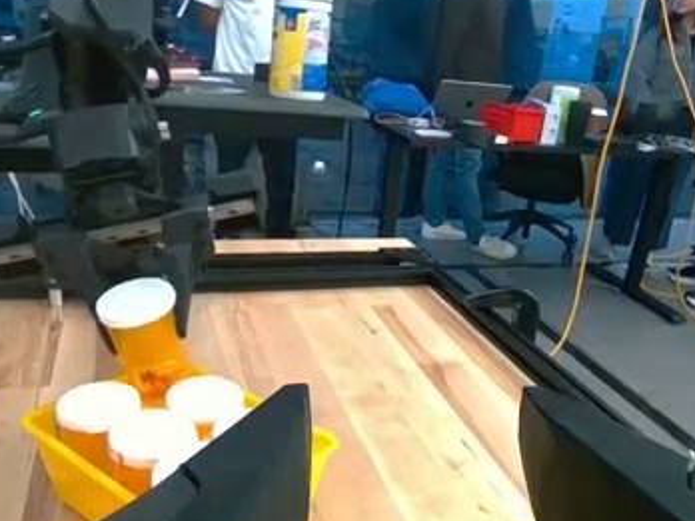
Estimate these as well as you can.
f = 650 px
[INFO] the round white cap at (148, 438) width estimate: 4.3 centimeters
